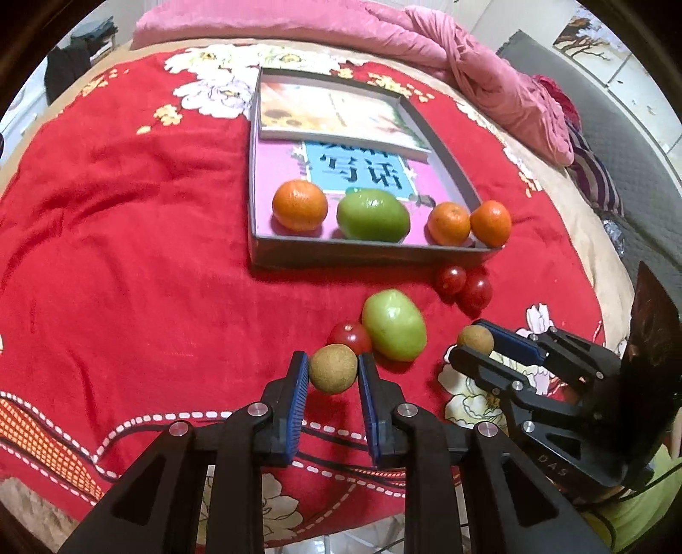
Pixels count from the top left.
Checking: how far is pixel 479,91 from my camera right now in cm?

About 49.3 cm.

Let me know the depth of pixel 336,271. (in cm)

About 18.7 cm.

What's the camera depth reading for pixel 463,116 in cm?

About 39.4 cm.

